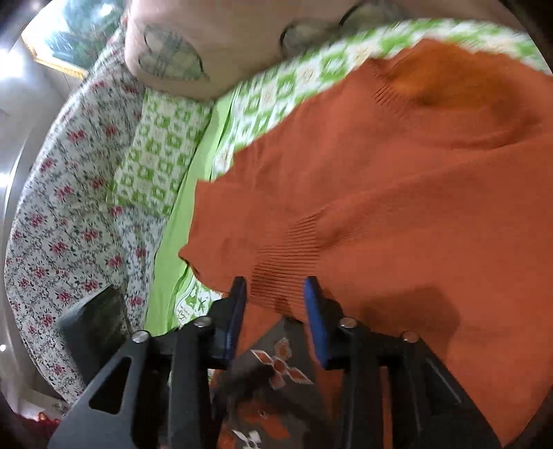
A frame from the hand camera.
The checked pillow @ <159, 152> — depth?
[1] 0.450 m
[2] 0.954 m
Answer:
1
What's the camera depth reading for the ribbed sleeve cuff @ <287, 256>?
[1] 0.164 m
[2] 0.020 m
[3] 0.081 m
[4] 0.040 m
Answer:
1
Depth of the surface at <100, 286> minus depth of the surface at <237, 145>?
[1] 0.042 m
[2] 0.168 m
[3] 0.084 m
[4] 0.021 m
Answer:
2
For this image, is the surface at <283, 380> less than 0.1 m away from the camera?
[1] Yes
[2] No
Answer:
2
Let me know the depth of the surface at <136, 124>.
[1] 1.000 m
[2] 0.445 m
[3] 0.667 m
[4] 0.296 m
Answer:
2
Distance from the surface at <365, 370> to the ribbed sleeve cuff @ <287, 256>?
[1] 0.181 m
[2] 0.116 m
[3] 0.281 m
Answer:
2
Which of the surface at <420, 328> and the surface at <365, 370> is the camera farther from?
[1] the surface at <365, 370>
[2] the surface at <420, 328>
Answer:
2
What's the depth to the surface at <341, 215>?
[1] 0.061 m
[2] 0.133 m
Answer:
2
